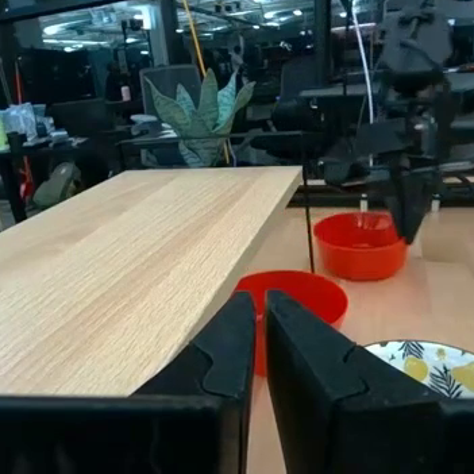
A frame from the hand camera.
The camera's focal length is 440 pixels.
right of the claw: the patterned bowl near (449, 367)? Yes
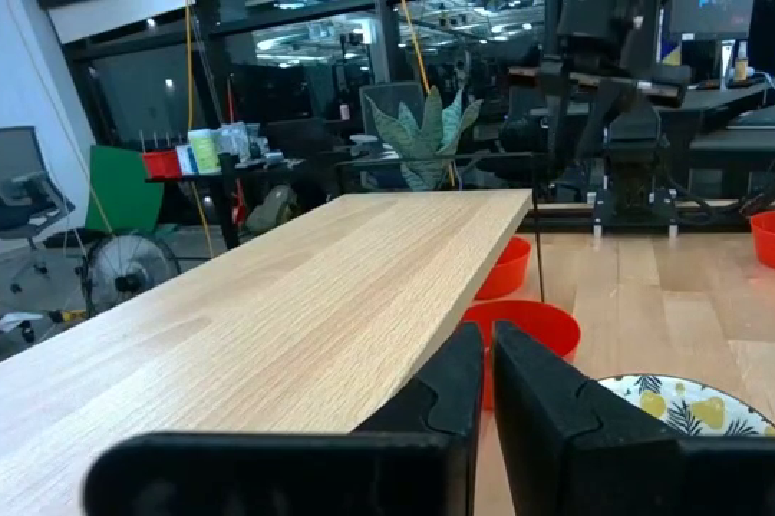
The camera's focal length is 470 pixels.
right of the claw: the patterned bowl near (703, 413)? Yes
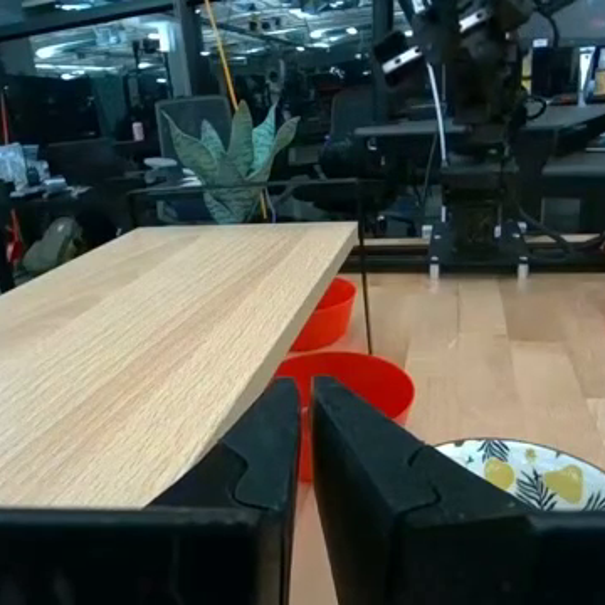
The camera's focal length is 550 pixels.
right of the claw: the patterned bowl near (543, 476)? Yes
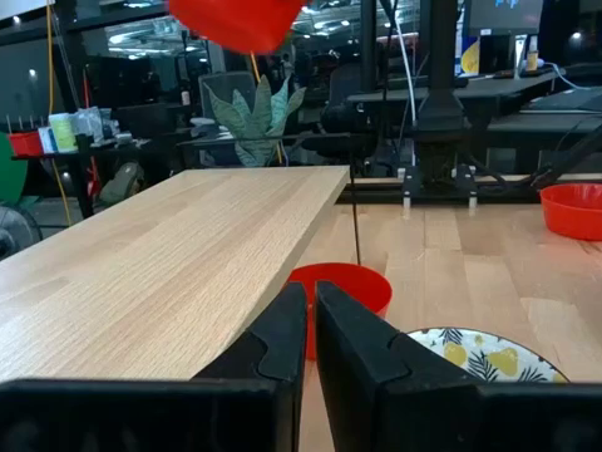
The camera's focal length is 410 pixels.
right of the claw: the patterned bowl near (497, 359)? Yes
